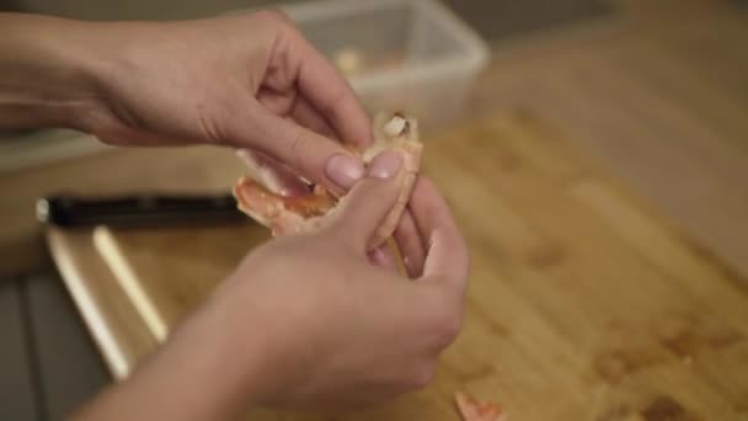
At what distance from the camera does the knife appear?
65.5 cm.
